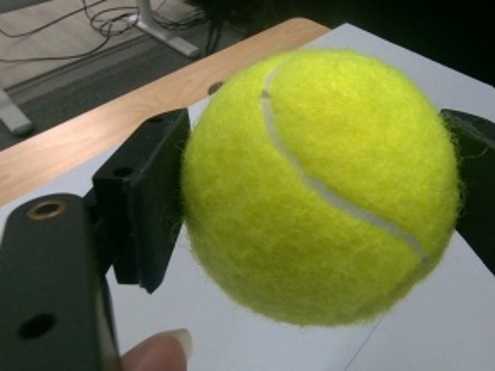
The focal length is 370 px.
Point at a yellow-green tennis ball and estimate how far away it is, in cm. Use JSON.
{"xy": [320, 184], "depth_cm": 7.4}
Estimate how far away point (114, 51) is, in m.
1.82
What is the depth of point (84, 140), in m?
0.42
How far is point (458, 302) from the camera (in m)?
0.28
